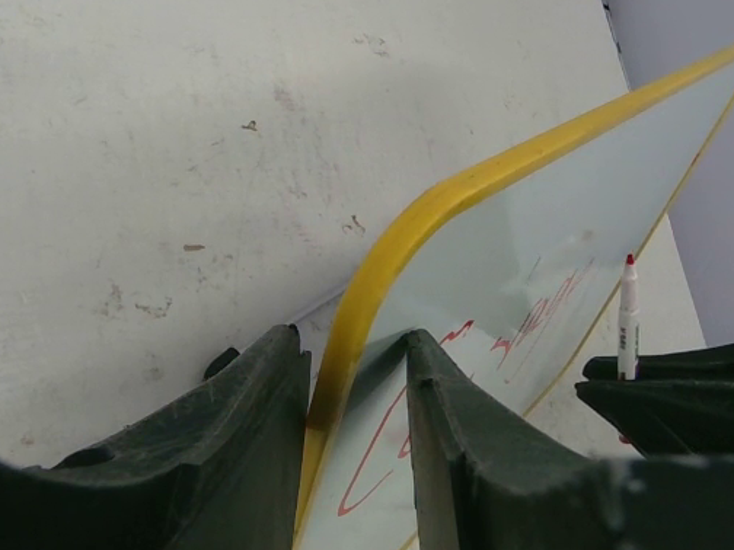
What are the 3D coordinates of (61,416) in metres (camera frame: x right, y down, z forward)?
(-0.134, 0.062, 0.278)

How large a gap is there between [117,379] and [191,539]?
257 mm

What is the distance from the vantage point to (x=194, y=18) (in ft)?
1.239

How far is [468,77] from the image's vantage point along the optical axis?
22.71 inches

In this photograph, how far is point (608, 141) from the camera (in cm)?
19.0

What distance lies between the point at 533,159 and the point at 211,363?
9.13 inches

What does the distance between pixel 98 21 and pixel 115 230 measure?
0.117 m

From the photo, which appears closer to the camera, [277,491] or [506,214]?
[277,491]

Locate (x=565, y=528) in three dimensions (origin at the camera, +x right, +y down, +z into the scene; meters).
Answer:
(0.011, 0.014, 0.034)

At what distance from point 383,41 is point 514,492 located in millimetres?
503

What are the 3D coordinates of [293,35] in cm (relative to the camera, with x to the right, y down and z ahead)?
(-5.1, -16.5, 43.3)

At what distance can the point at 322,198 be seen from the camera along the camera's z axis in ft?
1.364

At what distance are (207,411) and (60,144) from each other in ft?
0.853

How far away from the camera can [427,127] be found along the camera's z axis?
51.6 cm

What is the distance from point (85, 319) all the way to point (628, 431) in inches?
11.58

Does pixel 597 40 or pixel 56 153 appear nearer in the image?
pixel 56 153

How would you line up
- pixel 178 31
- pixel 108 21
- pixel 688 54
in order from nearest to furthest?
1. pixel 108 21
2. pixel 178 31
3. pixel 688 54

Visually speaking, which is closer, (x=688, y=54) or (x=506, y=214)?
(x=506, y=214)

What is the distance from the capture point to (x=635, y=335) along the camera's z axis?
0.336m

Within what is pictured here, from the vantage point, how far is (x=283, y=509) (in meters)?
0.115

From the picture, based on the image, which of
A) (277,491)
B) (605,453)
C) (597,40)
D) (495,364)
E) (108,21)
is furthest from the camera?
(597,40)

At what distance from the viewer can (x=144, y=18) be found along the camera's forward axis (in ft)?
1.162

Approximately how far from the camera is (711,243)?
0.889 meters
